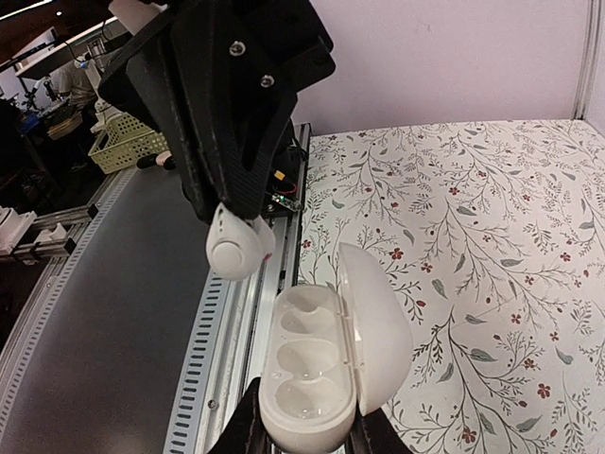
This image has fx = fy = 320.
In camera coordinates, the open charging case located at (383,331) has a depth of 7.7 cm.
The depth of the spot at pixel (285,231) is 49.1 cm.
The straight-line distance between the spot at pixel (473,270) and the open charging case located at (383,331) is 35.3 cm.
